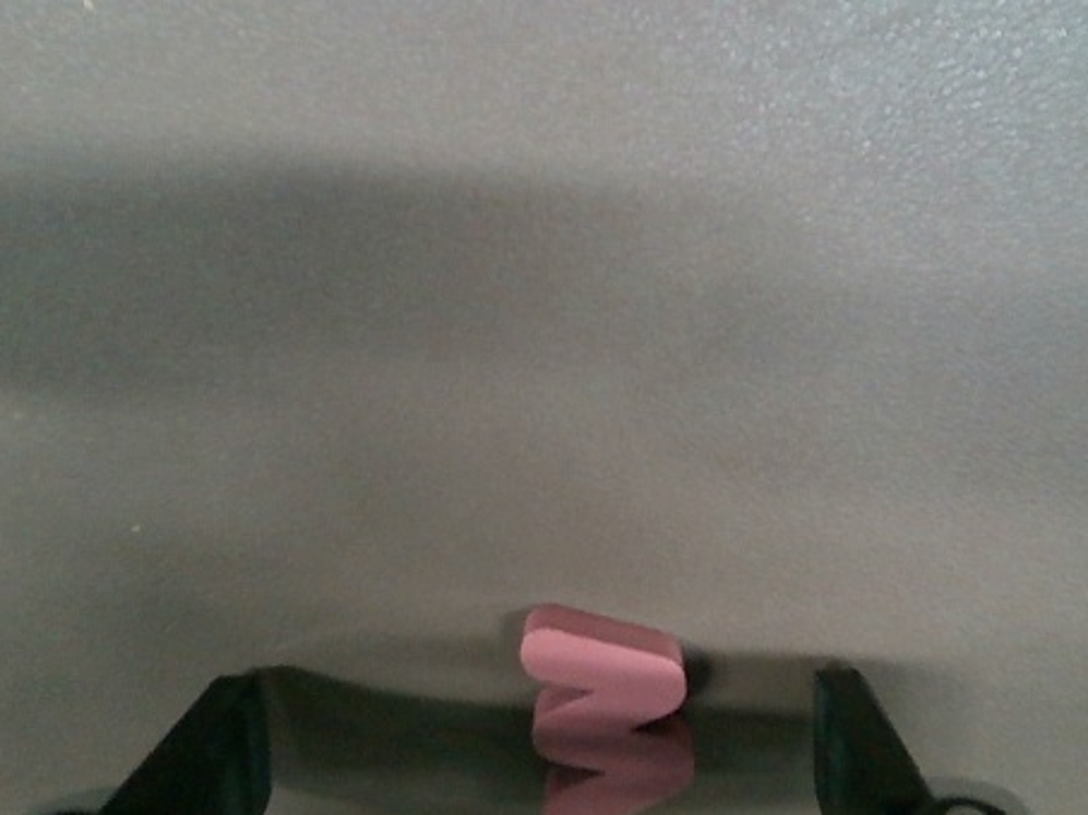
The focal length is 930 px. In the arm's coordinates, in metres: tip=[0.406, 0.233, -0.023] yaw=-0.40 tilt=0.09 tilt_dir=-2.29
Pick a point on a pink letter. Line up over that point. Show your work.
Pink letter: pixel (601, 669)
Spot straight below the gripper: (542, 686)
Gap right in the picture ≈ 0.012 m
Gap up in the picture ≈ 0.016 m
Picture right, in the arm's axes = (cos(yaw), sin(yaw)) = (cos(-0.40), sin(-0.40)) = (0.921, -0.389)
Picture up, in the arm's axes = (-sin(yaw), cos(yaw)) = (0.389, 0.921)
Move = gap right × picture right + gap up × picture up = 0.012 × (0.921, -0.389) + 0.016 × (0.389, 0.921) = (0.017, 0.010) m
Goal = tip + move = (0.406, 0.233) + (0.017, 0.010) = (0.423, 0.243) m
Length of the move = √(0.017² + 0.010²) = 0.01972 m
Lined up before moving (within 0.02 m)? 0.01972 < 0.02, so yes
